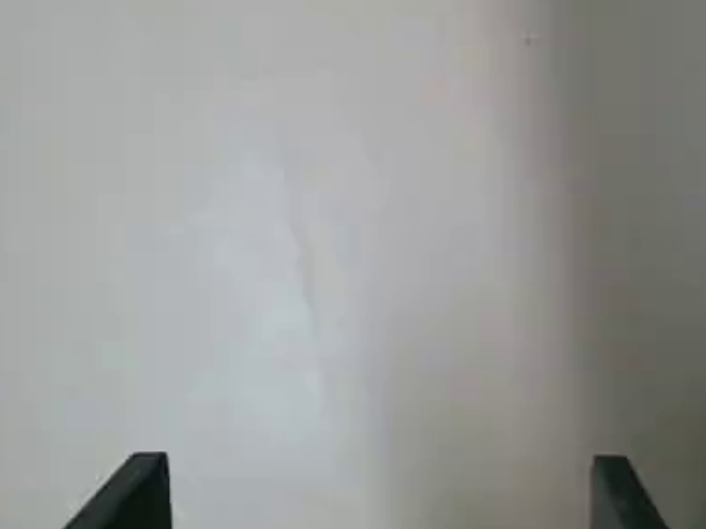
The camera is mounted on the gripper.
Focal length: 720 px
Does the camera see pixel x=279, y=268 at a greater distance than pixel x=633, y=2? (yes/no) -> yes
